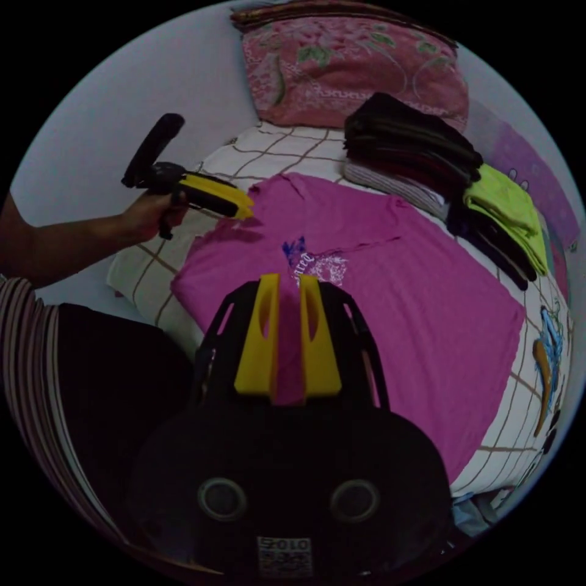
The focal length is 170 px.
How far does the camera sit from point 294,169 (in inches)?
22.50

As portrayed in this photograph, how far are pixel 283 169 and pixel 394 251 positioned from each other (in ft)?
1.782

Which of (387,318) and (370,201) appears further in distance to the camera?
(370,201)

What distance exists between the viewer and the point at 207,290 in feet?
1.368

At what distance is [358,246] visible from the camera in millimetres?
400

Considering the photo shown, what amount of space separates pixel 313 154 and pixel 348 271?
2.064 feet

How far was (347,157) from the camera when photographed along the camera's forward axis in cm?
43.0

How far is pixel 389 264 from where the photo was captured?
0.378 m

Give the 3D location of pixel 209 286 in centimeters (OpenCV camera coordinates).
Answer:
(-22.5, -3.9, 42.0)

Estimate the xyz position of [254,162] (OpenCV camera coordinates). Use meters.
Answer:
(-0.186, -0.649, 0.633)

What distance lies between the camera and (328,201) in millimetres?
456

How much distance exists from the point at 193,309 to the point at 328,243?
1.256 ft

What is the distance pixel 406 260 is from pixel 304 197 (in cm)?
34.8

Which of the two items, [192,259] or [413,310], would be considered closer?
[413,310]

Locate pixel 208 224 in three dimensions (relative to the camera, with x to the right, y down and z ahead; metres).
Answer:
(-0.295, -0.264, 0.513)

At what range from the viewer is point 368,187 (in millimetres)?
485

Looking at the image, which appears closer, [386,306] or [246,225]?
[386,306]

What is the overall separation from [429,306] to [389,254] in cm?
16.2

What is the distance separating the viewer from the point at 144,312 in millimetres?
472

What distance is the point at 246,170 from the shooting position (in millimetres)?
614

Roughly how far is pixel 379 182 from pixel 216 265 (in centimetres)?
57.6
